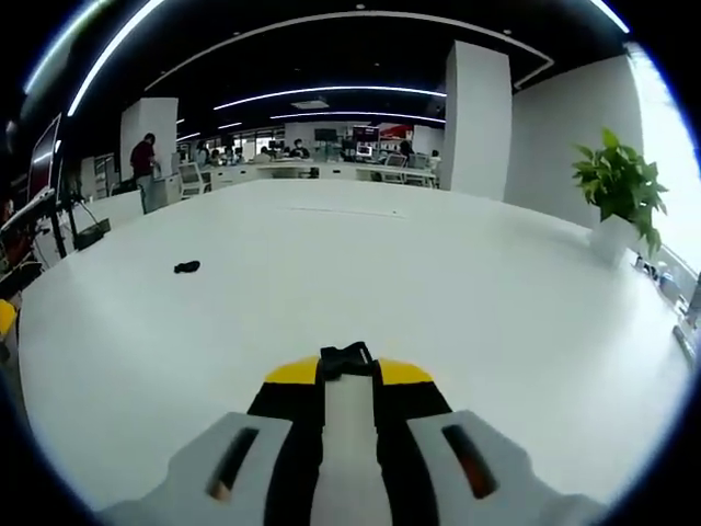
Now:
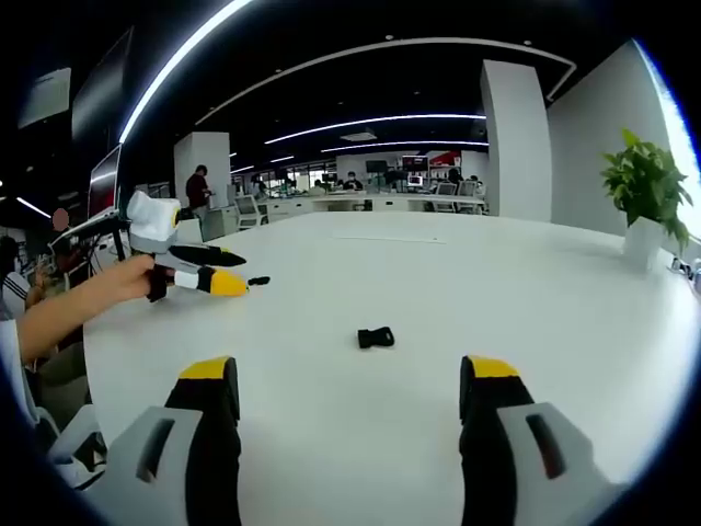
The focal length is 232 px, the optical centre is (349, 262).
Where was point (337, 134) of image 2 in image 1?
[288, 101]
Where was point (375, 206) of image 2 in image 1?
[321, 174]
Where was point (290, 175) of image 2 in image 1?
[237, 142]
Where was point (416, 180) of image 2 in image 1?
[365, 150]
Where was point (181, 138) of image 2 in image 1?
[129, 105]
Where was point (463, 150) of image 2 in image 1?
[417, 125]
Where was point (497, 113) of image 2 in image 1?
[460, 93]
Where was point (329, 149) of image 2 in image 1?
[278, 116]
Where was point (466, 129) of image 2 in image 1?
[422, 105]
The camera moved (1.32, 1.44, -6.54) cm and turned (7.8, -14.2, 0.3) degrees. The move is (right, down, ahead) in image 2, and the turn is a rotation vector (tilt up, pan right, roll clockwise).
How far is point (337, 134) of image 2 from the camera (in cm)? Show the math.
Match in image 1: (288, 101)
Lens distortion: too large to triangulate
Depth by eye ≈ 498.1 cm
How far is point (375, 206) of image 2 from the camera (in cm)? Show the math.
Match in image 1: (321, 174)
Lens distortion: small
Without the rotation = (321, 174) rotated by (-7.8, 14.2, -0.3) degrees = (378, 209)
Parallax in x = 378 − 375 = 3 px, too small to triangulate
Depth by eye ≈ 264.2 cm
